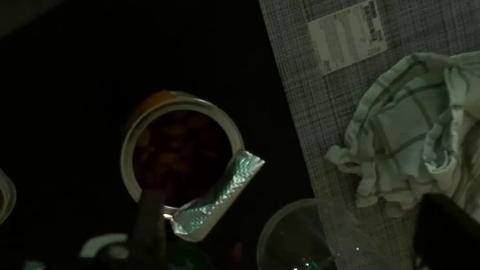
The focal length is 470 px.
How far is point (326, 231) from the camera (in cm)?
41.8
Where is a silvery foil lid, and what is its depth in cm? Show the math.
Pixel: (194, 218)
Endpoints: (178, 235), (257, 156)
Size in pixels = √((257 − 178)² + (235 − 156)²) = 112 px
Actual size ≈ 7.5 cm
Depth = focal length × actual size ÷ size in pixels = 470 × 7.5 ÷ 112 = 31.5 cm
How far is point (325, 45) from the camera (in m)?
0.386
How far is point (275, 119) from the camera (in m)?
0.391
